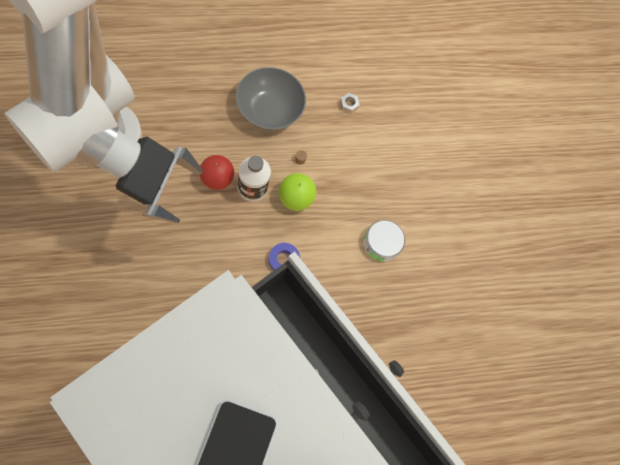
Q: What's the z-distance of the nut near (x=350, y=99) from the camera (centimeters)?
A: 137
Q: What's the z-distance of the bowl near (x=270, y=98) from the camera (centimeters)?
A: 135
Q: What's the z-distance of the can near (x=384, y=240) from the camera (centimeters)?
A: 124
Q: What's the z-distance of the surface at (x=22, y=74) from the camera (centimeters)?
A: 129
